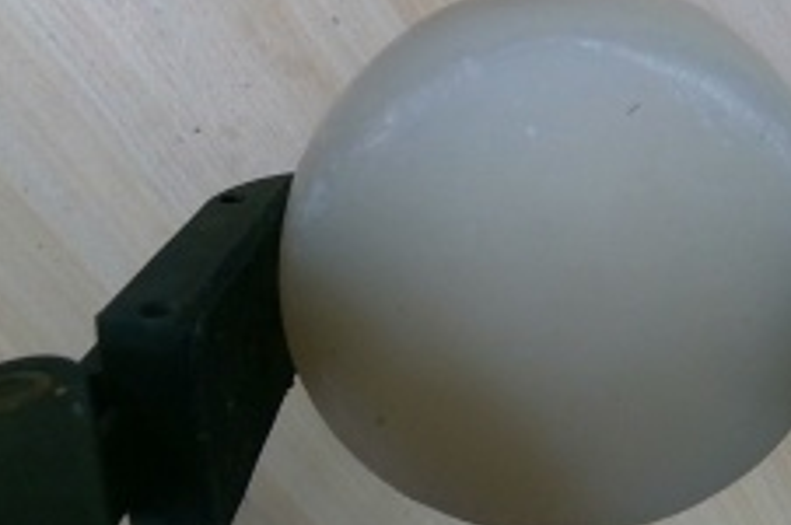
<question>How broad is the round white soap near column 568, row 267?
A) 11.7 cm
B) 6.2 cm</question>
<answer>B) 6.2 cm</answer>
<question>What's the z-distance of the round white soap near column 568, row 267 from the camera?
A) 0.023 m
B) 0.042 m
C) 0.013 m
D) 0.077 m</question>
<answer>D) 0.077 m</answer>
